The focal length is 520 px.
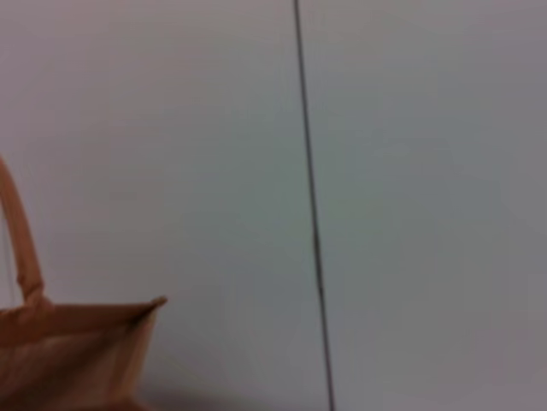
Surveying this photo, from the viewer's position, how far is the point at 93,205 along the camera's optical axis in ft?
1.63

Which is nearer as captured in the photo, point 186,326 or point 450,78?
point 450,78

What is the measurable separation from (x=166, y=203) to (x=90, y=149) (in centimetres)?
9.7

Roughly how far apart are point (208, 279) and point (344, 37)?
0.751 ft

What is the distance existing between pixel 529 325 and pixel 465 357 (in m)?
0.05

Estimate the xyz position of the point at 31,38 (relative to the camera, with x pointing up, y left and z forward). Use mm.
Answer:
(157, 233, 491)

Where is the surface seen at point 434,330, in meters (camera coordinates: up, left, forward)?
(-0.090, -0.112, 0.376)

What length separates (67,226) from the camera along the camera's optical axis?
19.97 inches

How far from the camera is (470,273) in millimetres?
363

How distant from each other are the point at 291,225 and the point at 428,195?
0.11 metres

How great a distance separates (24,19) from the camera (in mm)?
498

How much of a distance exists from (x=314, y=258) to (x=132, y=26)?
0.840 ft

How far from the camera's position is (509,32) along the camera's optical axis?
33.9 centimetres

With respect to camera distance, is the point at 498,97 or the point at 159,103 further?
the point at 159,103

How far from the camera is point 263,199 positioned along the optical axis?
0.42m

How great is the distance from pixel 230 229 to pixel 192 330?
0.10m

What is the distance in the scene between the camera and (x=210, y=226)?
446 mm

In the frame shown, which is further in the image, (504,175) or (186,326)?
(186,326)

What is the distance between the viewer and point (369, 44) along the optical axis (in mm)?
376

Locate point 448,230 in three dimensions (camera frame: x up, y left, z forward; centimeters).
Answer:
(-1.7, -11.9, 36.6)

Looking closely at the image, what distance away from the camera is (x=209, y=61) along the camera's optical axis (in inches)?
16.98
